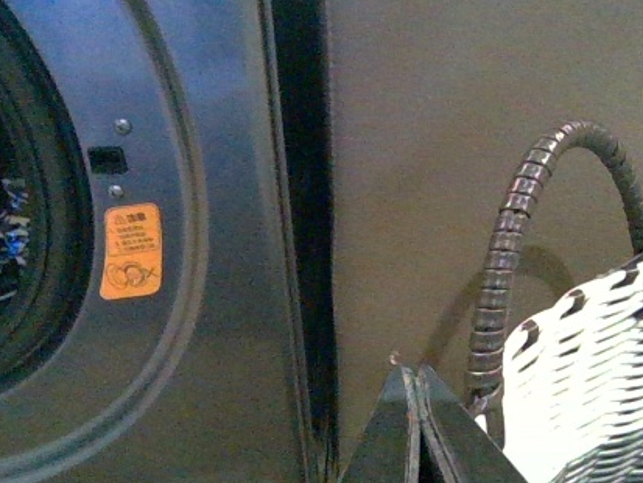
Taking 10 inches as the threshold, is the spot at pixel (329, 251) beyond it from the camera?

Yes.

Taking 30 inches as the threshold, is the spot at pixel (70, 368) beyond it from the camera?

No.

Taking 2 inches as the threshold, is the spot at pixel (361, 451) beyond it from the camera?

Yes.

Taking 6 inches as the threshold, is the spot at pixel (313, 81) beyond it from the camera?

Yes.

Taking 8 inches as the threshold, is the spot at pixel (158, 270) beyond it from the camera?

Yes.

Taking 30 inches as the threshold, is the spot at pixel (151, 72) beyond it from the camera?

No.

